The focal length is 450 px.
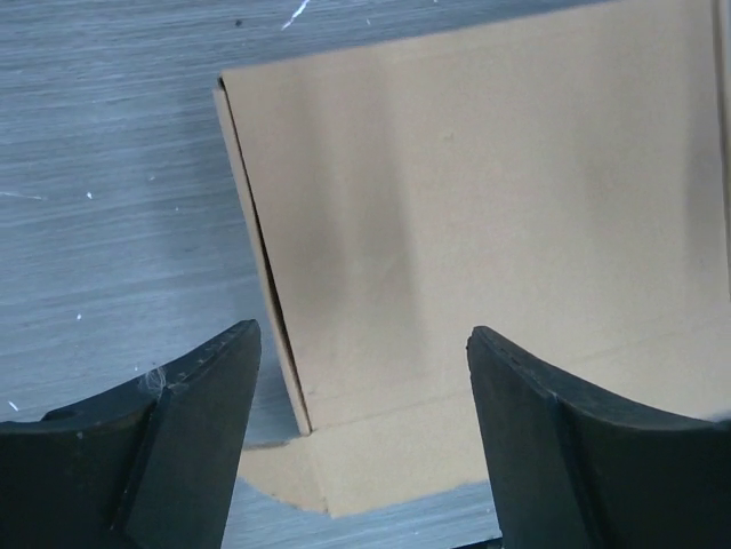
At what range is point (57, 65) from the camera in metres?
0.24

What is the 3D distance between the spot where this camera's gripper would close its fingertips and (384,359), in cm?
8.6

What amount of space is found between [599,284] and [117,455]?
23.5 cm

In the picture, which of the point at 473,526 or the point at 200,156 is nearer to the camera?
the point at 200,156

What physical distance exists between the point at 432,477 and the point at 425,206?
150mm

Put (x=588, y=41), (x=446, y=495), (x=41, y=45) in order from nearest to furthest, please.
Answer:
(x=588, y=41) < (x=41, y=45) < (x=446, y=495)

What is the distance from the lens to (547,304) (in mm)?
235

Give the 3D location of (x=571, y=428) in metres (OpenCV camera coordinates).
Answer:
(0.034, 0.025, 0.074)

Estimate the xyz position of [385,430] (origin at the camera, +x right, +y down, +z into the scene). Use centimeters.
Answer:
(1.0, 8.2, 23.9)

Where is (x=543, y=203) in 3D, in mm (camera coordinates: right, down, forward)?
(90, -37, 227)

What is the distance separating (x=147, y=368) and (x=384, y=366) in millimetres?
154

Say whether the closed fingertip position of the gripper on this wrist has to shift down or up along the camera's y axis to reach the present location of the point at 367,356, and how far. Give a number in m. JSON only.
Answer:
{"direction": "down", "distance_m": 0.024}

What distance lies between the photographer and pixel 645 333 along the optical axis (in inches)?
9.71

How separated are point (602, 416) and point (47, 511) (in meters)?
0.08

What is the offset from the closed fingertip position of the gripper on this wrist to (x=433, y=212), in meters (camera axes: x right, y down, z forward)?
(0.035, -0.049, 0.072)

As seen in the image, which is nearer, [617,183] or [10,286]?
[617,183]

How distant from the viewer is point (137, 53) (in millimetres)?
249

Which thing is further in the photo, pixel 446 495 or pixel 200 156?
pixel 446 495

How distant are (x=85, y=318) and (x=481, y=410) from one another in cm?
24.6

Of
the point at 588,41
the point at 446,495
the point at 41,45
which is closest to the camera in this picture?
the point at 588,41

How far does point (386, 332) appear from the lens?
22.9 cm

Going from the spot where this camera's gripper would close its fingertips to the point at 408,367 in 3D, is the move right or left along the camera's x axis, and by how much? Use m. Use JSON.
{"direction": "right", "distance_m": 0.024}

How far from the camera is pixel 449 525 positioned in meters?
0.33

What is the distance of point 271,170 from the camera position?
0.687 feet

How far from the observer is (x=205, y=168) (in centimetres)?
26.4

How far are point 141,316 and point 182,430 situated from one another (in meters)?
0.21

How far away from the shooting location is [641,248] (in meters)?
0.24
